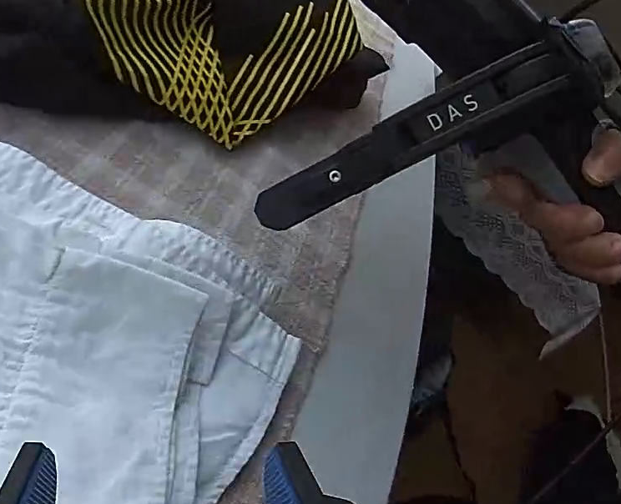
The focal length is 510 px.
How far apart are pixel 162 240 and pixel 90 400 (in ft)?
0.285

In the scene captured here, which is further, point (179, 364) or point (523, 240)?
point (523, 240)

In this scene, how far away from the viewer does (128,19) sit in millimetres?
251

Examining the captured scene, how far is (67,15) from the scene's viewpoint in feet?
0.750

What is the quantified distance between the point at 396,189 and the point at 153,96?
7.67 inches

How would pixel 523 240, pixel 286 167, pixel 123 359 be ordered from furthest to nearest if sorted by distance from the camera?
pixel 523 240, pixel 286 167, pixel 123 359

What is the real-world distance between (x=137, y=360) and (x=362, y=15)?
547 millimetres

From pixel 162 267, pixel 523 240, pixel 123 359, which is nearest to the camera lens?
pixel 123 359

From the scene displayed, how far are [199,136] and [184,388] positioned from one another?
157 millimetres

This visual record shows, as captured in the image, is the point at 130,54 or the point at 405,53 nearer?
the point at 130,54

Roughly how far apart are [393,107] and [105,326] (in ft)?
1.213

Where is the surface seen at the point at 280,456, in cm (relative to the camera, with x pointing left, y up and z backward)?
(0.5, -4.6, -10.9)

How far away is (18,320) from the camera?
16.8 cm

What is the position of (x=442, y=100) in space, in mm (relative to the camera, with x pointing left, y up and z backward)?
(-45, 49, -159)

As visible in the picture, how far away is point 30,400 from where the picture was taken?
15.4 cm

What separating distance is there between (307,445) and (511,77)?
0.175 metres

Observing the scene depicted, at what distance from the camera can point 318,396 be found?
24.0 cm

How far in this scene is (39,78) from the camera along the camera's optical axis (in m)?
0.224

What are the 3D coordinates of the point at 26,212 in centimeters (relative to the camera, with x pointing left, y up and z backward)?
(12.2, 2.0, -19.7)

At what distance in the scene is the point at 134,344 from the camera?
0.623 ft

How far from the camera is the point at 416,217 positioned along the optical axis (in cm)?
38.4

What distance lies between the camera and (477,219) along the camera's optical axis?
3.025ft

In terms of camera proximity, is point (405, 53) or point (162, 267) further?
point (405, 53)
